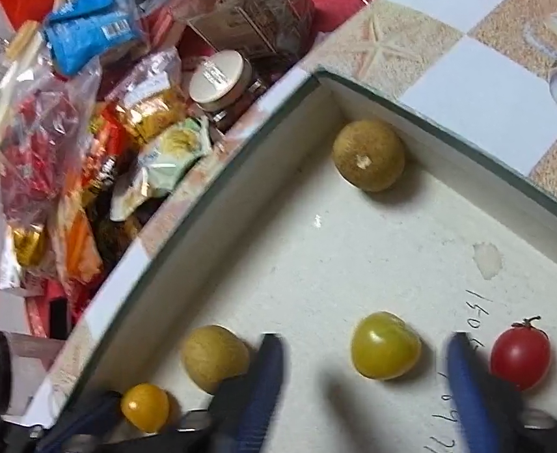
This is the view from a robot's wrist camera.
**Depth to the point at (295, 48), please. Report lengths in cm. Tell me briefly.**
The distance between the lens and the point at (295, 48) is 45.2 cm.

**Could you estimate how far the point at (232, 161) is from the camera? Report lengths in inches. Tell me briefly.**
The distance from the camera to the point at (232, 161) is 6.0 in.

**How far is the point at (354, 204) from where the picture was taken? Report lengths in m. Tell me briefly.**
The point at (354, 204) lies at roughly 0.156 m from the camera.

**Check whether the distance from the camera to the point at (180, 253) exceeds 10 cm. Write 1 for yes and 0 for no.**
1

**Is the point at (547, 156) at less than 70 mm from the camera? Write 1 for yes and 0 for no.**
0

